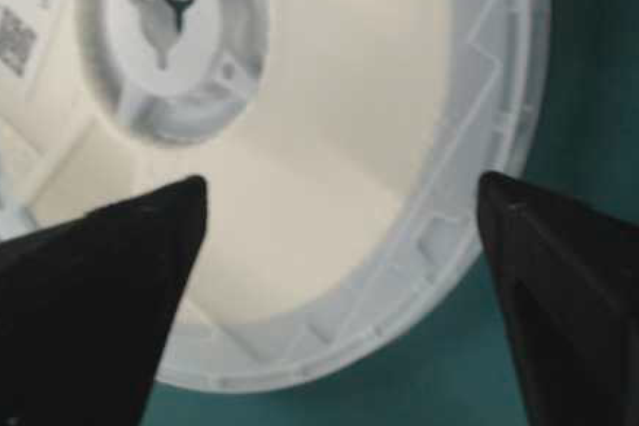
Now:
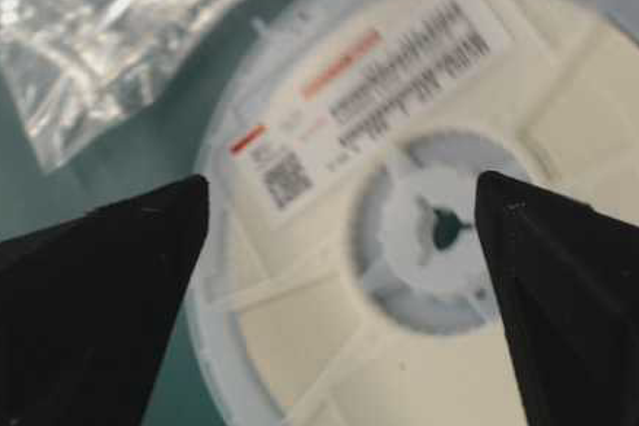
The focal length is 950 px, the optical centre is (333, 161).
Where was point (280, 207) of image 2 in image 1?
[20, 75]
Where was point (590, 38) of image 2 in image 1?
out of view
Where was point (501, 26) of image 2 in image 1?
out of view
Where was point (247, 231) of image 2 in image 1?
[2, 115]
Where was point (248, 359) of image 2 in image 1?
hidden
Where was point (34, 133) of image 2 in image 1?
out of view
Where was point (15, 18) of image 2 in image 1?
out of view
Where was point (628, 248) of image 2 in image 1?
on the gripper
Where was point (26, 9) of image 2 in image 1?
out of view
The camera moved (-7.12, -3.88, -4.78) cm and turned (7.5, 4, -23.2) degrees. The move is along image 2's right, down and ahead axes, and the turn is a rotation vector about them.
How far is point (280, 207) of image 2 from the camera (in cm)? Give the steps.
In image 1: (20, 75)
Lens distortion: small
Corrected for the turn = (20, 75) rotated by (-7.5, -4, 23.2) degrees = (-14, 65)
Shift in x = -14 − 280 = -294 px
Pixels from centre = -14 − 333 = -347 px
Depth = (focal length × move right − pixels from centre × move ahead) / shift = (950 × (-7.12) − (-347) × (-4.78)) / (-294) = (-6764 − 1658.66) / (-294) = -8422.66 / (-294) = 28.6 cm
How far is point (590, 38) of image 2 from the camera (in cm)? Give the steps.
In image 1: out of view, so can't triangulate
Depth by eye ≈ 25.1 cm
